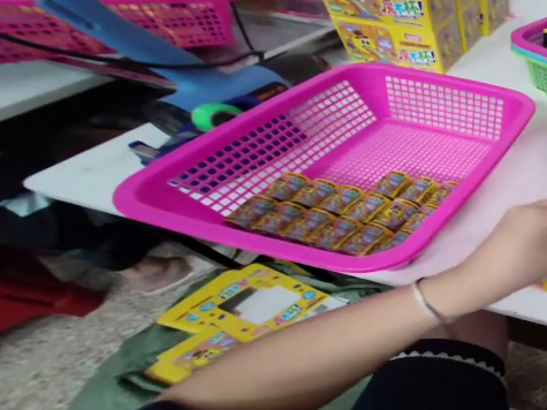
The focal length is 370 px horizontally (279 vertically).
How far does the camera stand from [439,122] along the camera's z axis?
0.524 meters

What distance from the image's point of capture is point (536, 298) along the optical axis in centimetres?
29.5

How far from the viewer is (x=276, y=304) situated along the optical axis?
0.986m

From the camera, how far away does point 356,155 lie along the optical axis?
0.538 meters

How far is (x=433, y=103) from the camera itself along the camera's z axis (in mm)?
514

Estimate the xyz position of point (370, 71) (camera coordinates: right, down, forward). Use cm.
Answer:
(9.3, -22.1, 52.6)

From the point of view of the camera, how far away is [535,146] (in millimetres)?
462

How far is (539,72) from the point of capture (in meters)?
0.481

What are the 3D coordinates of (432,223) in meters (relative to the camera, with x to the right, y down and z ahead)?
(0.099, 0.017, 0.309)

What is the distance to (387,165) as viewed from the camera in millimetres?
513

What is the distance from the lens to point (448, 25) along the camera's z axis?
0.600 metres
